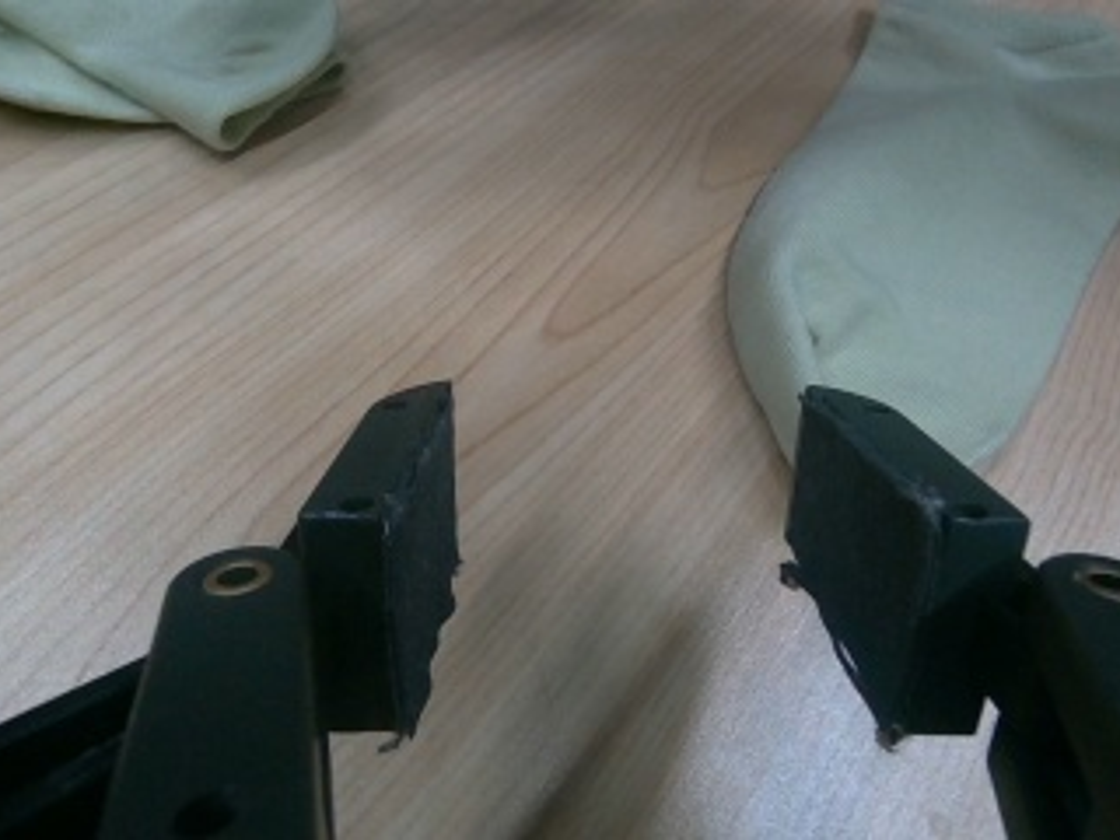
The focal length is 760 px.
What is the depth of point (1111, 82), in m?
0.200
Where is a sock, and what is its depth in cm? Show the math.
Position in the image: (936, 218)
Edge pixels: (806, 147), (1068, 321)
Apparent size = √((1068 - 806)² + (321 - 147)²) = 315 px
True size ≈ 6.9 cm
Distance from the camera = focal length × true size / apparent size = 760 × 6.9 / 315 = 16.6 cm
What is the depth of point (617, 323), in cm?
15.1
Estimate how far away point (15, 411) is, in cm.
12.6
